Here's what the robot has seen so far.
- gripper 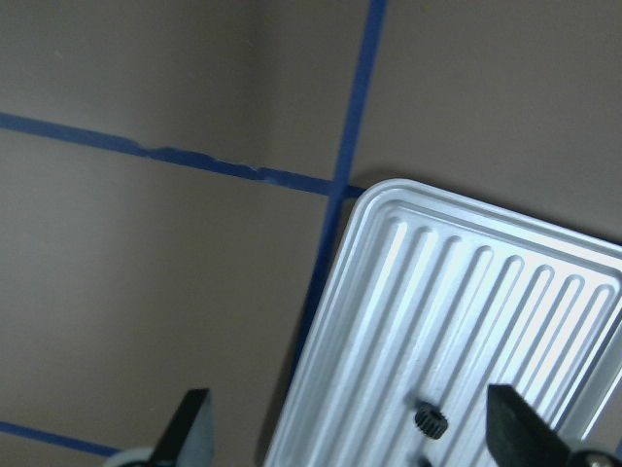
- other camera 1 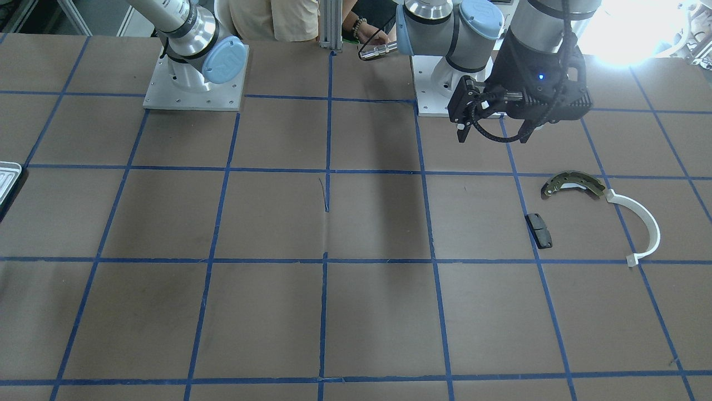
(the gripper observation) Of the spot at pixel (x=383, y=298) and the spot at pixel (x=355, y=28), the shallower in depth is the spot at pixel (x=355, y=28).
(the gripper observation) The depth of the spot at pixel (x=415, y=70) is twenty-six centimetres.
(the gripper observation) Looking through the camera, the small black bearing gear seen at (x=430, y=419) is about thirty centimetres away.
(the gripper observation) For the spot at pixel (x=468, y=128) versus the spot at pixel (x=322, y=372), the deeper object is the spot at pixel (x=322, y=372).
